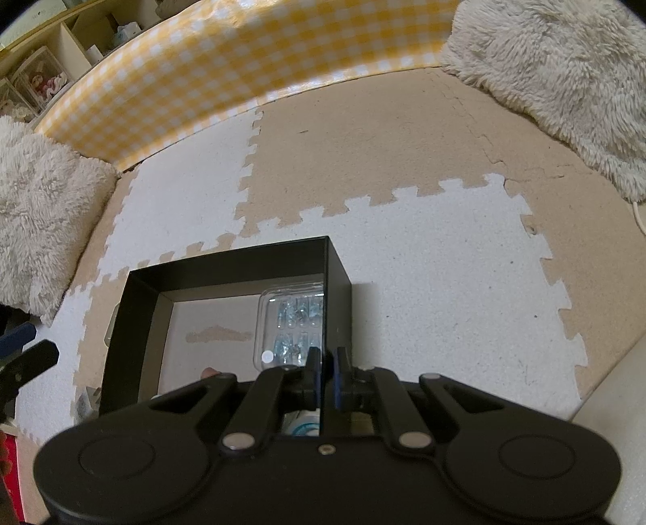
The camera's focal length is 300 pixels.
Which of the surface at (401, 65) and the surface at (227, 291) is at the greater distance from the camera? surface at (401, 65)
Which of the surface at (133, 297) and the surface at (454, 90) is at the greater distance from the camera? surface at (454, 90)
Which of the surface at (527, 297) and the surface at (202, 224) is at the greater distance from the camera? surface at (202, 224)
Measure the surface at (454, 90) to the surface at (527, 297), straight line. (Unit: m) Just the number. 0.31
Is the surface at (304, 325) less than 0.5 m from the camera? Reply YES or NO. YES
